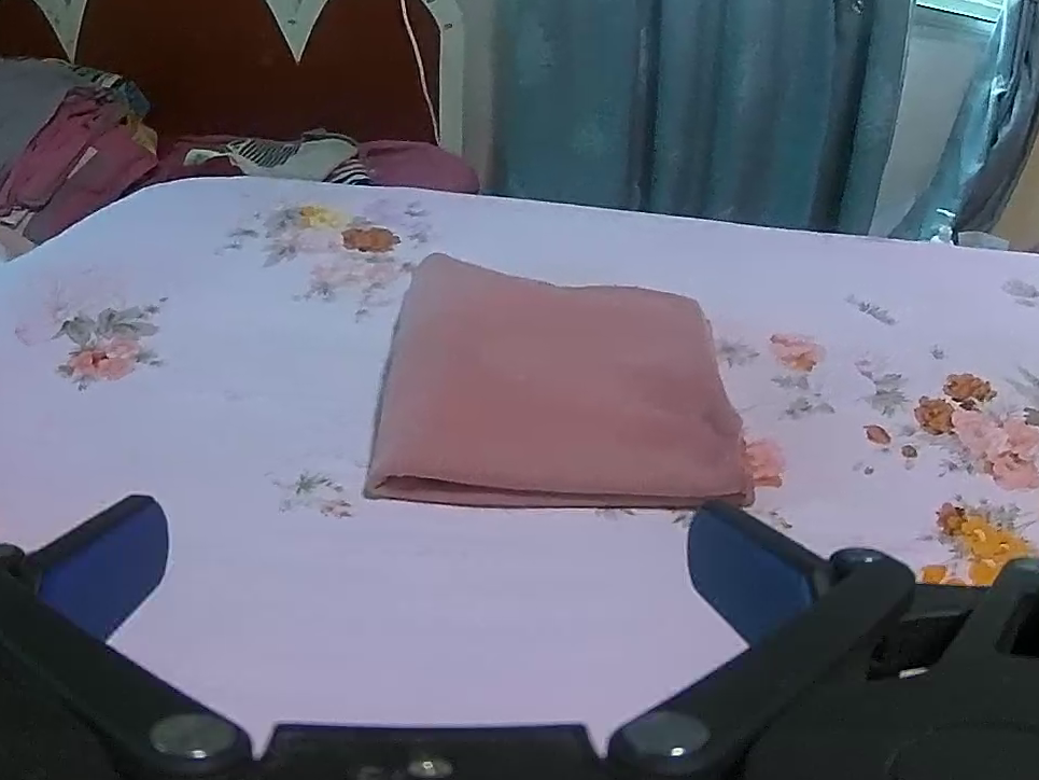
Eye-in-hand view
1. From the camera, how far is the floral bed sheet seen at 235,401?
Somewhere near 581 millimeters.
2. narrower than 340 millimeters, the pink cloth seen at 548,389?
Yes
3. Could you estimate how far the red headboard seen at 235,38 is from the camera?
I'd estimate 1787 millimeters.
